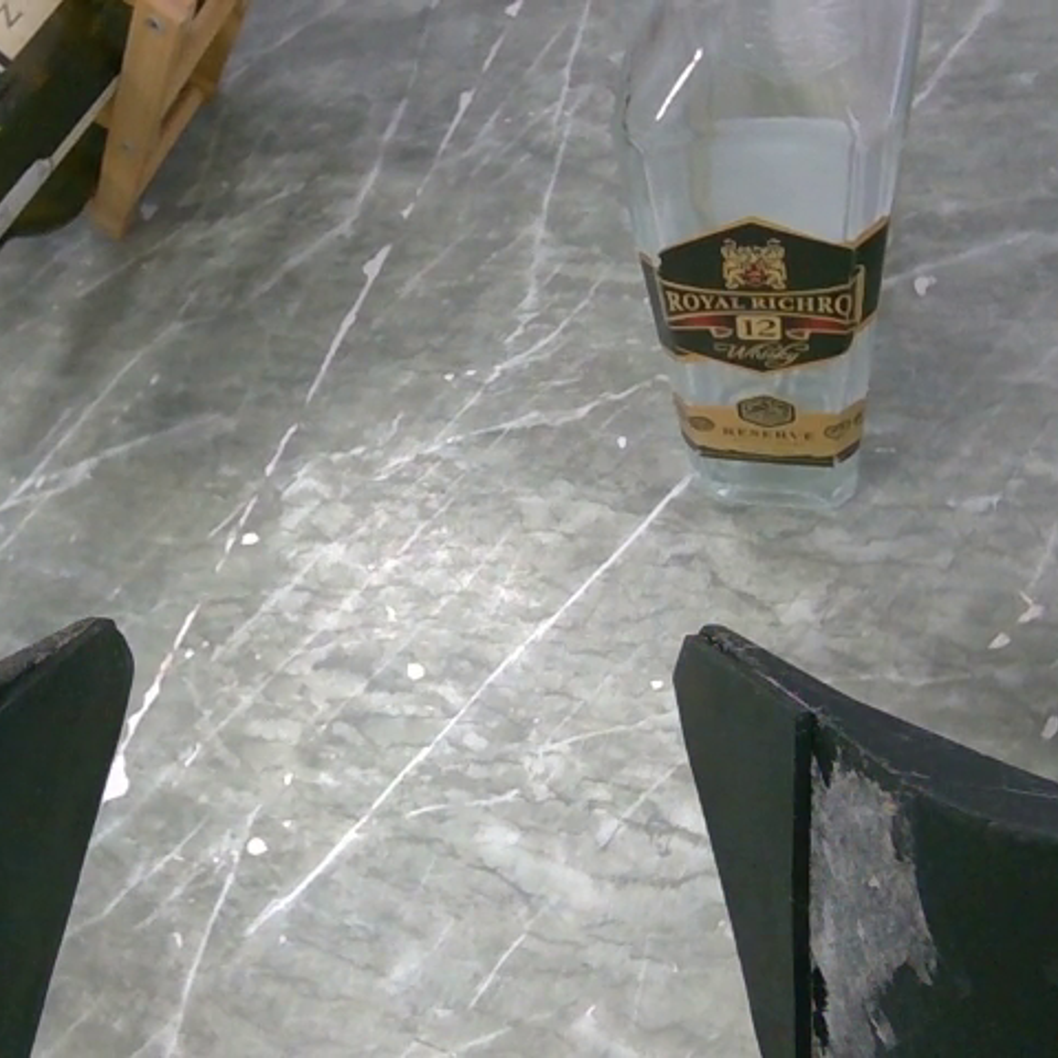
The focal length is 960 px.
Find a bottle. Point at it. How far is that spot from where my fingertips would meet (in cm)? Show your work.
Where the fingertips would meet: at (401, 645), depth ≈ 14.9 cm
Bottle: at (768, 82), depth ≈ 21.3 cm
Forward = object depth − fingertip depth = 21.3 − 14.9 = 6.4 cm
Right of the fingertips ≈ 8.0 cm
Down from the fingertips ≈ -11.8 cm
Distance = √(forward² + right² + down²) = √(6.4² + 8.0² + (-11.8)²) = 15.6 cm
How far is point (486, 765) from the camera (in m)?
0.369
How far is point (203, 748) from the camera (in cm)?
41.2
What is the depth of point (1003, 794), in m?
0.078
